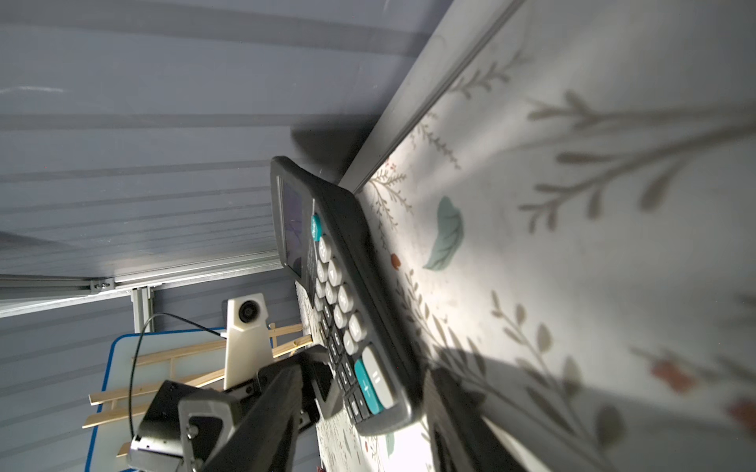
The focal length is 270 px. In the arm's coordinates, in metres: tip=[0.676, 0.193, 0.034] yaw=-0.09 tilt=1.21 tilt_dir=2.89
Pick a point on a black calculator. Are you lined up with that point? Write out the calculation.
Black calculator: at (355, 327)
Going straight down, the gripper lands at: (389, 375)
Error right in the picture: about -0.019 m
Error up in the picture: about 0.009 m
Picture right, in the arm's axes = (cos(yaw), sin(yaw)) = (cos(-0.09), sin(-0.09)) = (0.996, -0.090)
Picture up, in the arm's axes = (-sin(yaw), cos(yaw)) = (0.090, 0.996)
Move = error right * picture right + error up * picture up = -0.019 * (0.996, -0.090) + 0.009 * (0.090, 0.996) = (-0.018, 0.011) m
New position = tip + move = (0.676, 0.193) + (-0.018, 0.011) = (0.658, 0.204) m
Length of the move = sqrt((-0.018)^2 + 0.011^2) = 0.021 m
Lined up (within 0.02 m)? 0.021 >= 0.02, so no
